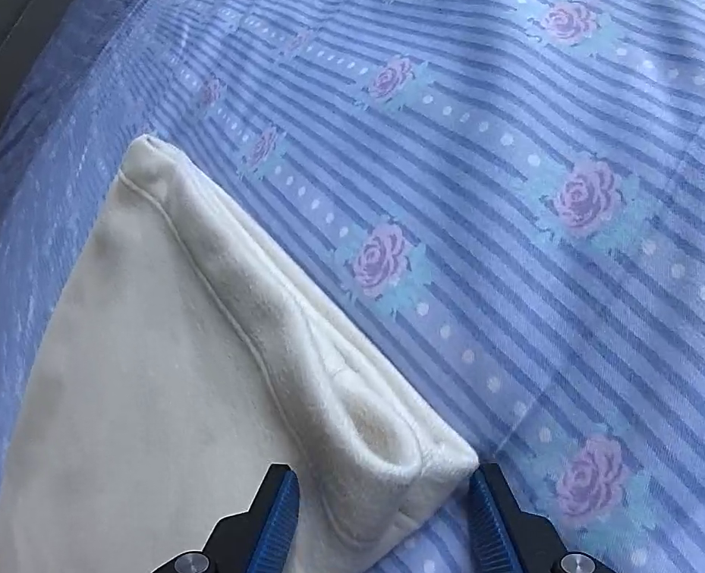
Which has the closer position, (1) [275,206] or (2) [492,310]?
(2) [492,310]

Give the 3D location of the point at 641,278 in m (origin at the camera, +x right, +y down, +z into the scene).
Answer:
(0.066, -0.004, 0.092)

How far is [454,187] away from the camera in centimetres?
13.1

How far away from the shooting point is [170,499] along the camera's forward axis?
0.517ft

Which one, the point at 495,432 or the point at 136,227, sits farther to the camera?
the point at 136,227

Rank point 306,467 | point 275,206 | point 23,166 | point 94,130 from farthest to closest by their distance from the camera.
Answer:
point 23,166
point 94,130
point 275,206
point 306,467

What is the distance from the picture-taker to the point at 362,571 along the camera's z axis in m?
0.107

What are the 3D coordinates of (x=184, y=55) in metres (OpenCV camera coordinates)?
(-0.132, -0.184, 0.319)

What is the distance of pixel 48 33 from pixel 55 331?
1337mm

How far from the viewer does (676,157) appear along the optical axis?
9.5cm

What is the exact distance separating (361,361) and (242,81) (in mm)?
183

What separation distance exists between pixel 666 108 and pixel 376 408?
114 millimetres

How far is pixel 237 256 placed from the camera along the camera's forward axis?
0.161 m

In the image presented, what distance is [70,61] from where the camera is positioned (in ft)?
2.740

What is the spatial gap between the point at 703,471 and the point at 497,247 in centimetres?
7.5

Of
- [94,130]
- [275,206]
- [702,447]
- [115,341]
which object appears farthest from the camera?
[94,130]

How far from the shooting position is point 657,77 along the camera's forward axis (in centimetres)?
10.4

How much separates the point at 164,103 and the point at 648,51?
298mm

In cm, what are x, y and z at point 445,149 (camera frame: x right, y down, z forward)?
(2.8, -4.2, 13.8)

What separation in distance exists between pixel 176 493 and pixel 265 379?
64 mm

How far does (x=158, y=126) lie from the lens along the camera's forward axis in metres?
0.286

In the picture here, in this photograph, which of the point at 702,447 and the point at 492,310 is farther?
the point at 492,310

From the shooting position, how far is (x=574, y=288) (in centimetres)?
10.1
